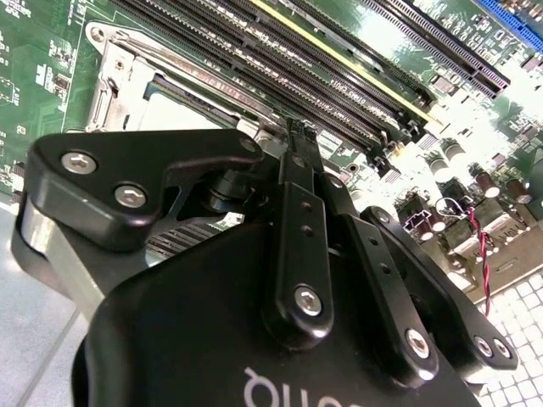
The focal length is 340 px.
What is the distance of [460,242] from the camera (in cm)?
17.5

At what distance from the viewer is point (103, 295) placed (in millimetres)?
66

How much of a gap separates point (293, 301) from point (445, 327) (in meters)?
0.057

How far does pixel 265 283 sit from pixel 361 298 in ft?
0.089

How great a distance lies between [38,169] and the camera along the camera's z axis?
6.9cm

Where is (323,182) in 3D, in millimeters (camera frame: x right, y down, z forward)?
(20, -7, 128)

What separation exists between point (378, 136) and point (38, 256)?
13.4cm

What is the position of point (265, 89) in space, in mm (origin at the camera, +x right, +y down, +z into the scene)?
(-2, -49, 145)

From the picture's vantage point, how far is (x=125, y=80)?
0.143 m

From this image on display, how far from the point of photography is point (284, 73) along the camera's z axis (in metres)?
0.140

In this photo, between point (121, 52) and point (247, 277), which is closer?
point (247, 277)

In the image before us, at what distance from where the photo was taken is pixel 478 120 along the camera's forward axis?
14.8 cm

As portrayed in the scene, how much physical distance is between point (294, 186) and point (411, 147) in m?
0.066

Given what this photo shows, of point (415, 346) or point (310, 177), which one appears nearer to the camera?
point (415, 346)

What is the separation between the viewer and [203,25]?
13.0 cm

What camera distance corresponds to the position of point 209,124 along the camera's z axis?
0.152 m

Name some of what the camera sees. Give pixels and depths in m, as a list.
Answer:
- cpu [182, 101]: 0.148 m
